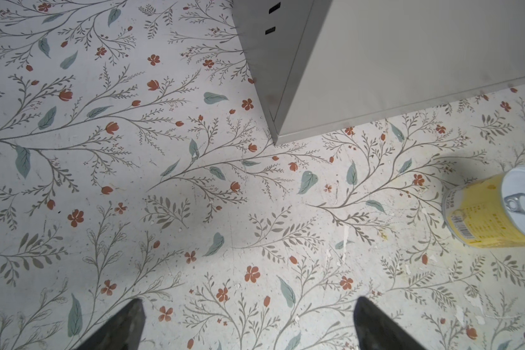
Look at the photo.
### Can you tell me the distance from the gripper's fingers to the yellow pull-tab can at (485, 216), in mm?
My estimate: 282 mm.

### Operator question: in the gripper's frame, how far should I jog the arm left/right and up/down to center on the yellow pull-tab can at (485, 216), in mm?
Move the gripper 252 mm to the right and 36 mm down.

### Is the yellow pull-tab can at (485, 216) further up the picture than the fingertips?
Yes.

